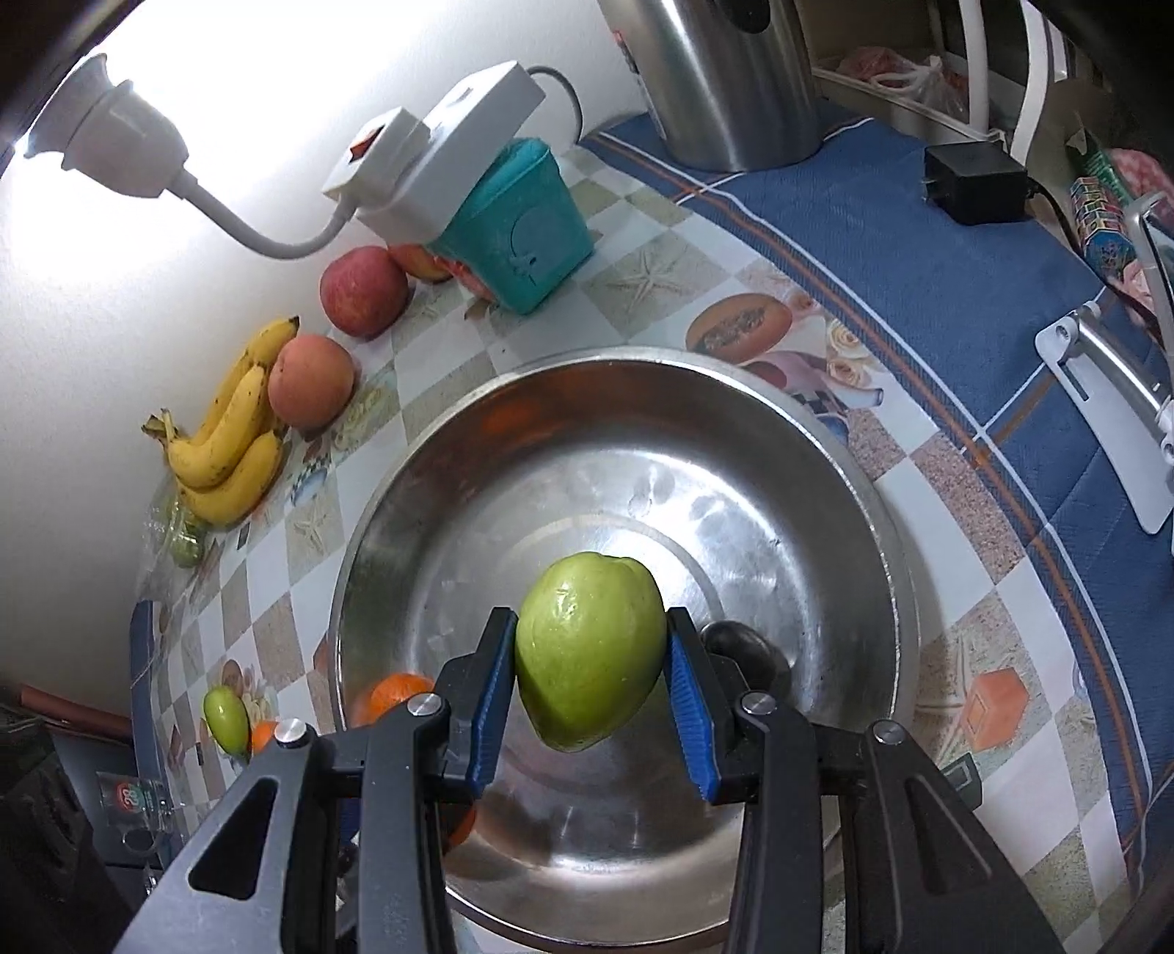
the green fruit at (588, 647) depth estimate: 9.8 cm.
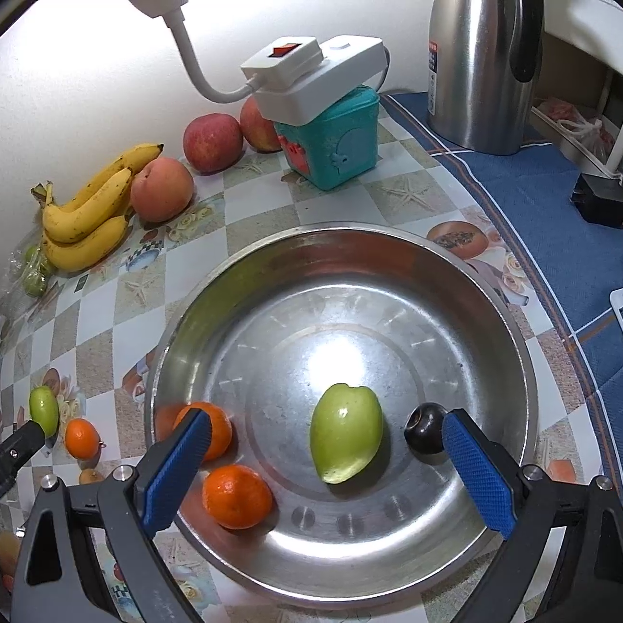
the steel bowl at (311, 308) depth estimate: 20.4 cm.
